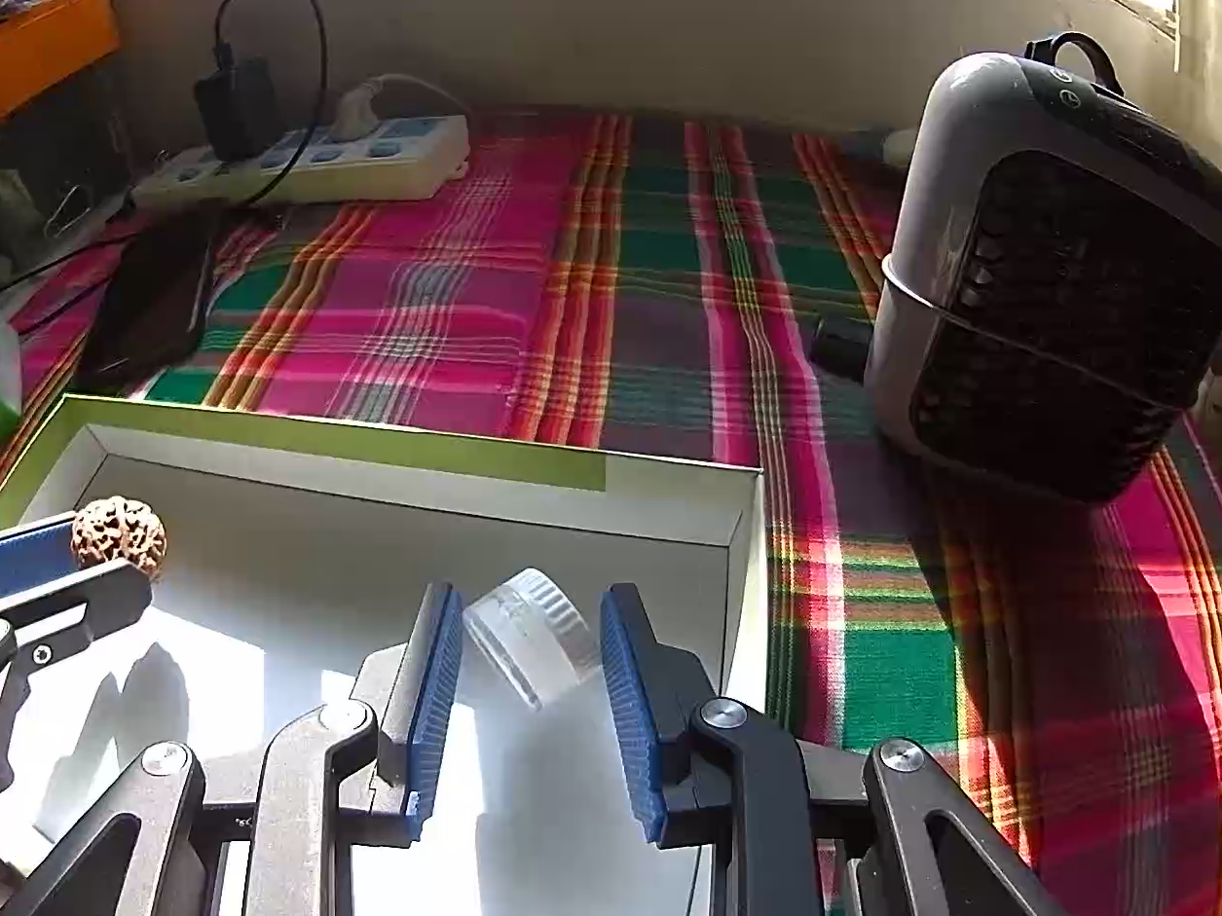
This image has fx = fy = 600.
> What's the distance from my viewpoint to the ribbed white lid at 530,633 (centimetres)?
11.1 centimetres
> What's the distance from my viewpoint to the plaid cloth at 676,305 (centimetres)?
23.2 centimetres
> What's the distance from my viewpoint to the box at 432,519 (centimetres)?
17.3 centimetres
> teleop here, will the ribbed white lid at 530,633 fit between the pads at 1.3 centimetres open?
no
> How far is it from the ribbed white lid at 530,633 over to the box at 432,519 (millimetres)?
70 millimetres
